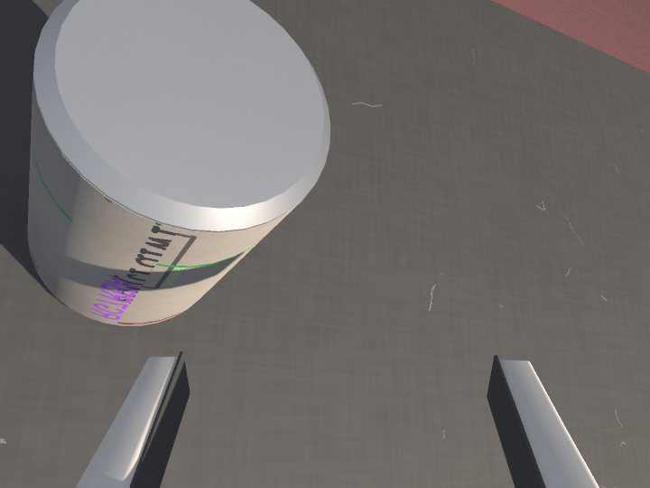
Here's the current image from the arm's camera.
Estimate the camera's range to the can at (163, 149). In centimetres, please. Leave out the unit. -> 12.6
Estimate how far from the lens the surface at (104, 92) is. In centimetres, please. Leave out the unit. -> 12.5
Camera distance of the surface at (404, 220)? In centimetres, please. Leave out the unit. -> 29.9
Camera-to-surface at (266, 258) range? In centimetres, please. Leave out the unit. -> 25.4
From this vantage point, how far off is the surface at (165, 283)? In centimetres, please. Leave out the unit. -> 16.5
